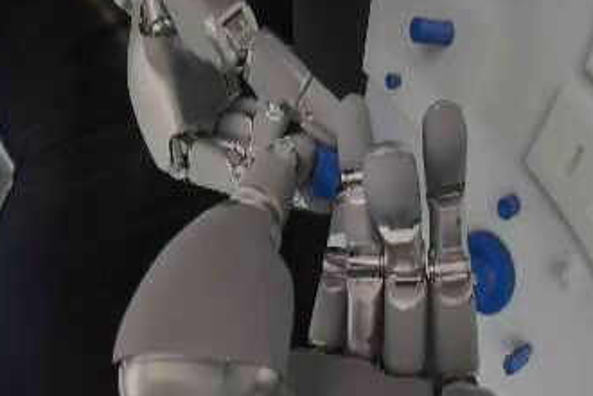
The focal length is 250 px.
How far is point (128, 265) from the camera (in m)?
0.657
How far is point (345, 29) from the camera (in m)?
0.339
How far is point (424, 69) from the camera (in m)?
0.194
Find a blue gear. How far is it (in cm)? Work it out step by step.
Location: (486, 270)
Opposite edges: (488, 230), (499, 312)
Size in pixels = √((499 - 488)² + (312 - 230)²) = 83 px
Actual size ≈ 5.8 cm
Distance = focal length × actual size / size in pixels = 250 × 5.8 / 83 = 17.5 cm
